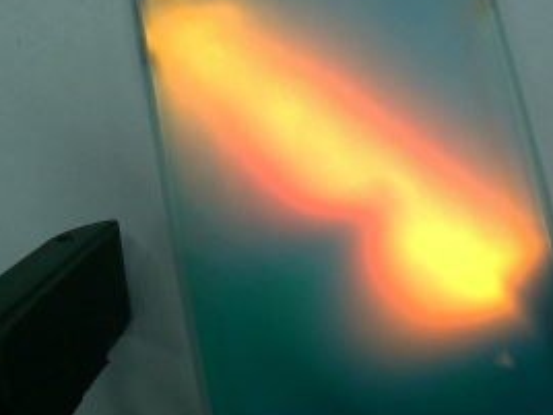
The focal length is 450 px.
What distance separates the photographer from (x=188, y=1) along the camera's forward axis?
0.105 meters

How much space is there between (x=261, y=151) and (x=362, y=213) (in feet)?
0.076

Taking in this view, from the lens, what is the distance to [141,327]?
0.088 meters

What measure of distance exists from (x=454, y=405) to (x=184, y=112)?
0.081 metres

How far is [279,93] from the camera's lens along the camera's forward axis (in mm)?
93

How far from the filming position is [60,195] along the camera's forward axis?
0.102m

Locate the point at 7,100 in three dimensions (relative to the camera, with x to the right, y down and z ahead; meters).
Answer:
(-0.061, -0.025, 0.106)

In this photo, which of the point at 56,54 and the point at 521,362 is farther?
the point at 56,54

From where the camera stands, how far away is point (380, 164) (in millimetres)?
87

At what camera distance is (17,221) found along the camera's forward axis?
0.102 metres

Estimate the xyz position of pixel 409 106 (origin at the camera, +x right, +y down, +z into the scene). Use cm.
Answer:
(2.7, -2.1, 9.0)

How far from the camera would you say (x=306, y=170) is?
0.088m

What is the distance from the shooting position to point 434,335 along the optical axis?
82 mm

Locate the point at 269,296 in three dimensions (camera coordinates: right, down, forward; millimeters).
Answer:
(-1, 17, 85)

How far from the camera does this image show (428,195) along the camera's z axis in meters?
0.085

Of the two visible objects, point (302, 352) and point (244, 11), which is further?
point (244, 11)

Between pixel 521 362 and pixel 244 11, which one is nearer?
pixel 521 362

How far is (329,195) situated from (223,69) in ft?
0.129

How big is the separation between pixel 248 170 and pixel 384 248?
0.100ft
